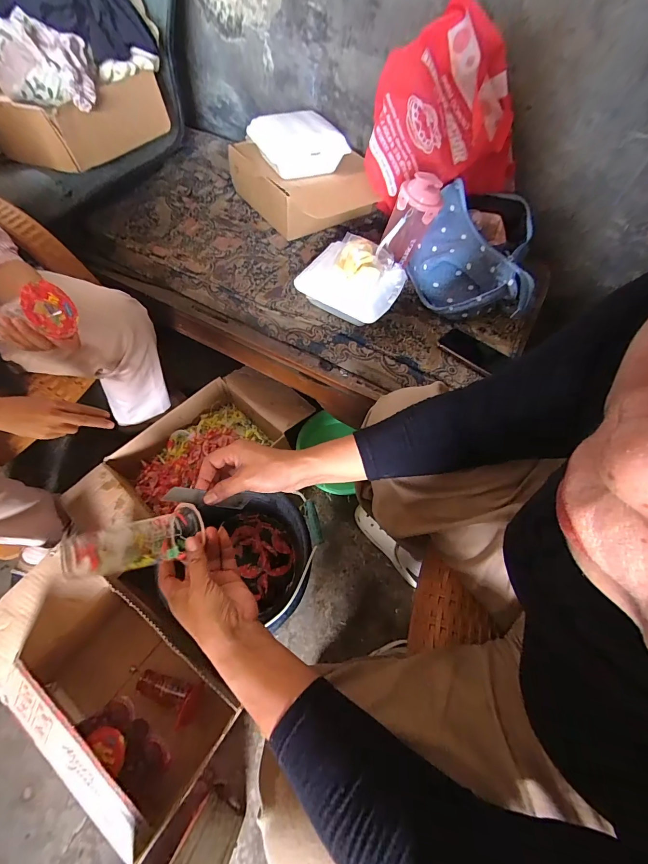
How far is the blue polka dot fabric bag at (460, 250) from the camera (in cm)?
72.2
